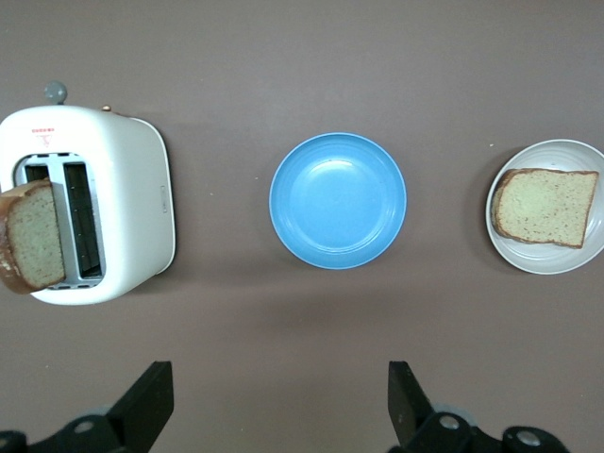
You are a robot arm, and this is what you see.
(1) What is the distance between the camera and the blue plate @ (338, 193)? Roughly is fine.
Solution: 55 centimetres
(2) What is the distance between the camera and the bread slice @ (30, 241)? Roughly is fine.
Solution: 36 centimetres
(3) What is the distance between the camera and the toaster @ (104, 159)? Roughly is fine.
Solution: 39 centimetres
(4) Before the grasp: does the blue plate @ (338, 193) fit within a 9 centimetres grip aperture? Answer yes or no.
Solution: no
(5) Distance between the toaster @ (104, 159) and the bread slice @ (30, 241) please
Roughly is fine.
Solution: 11 centimetres
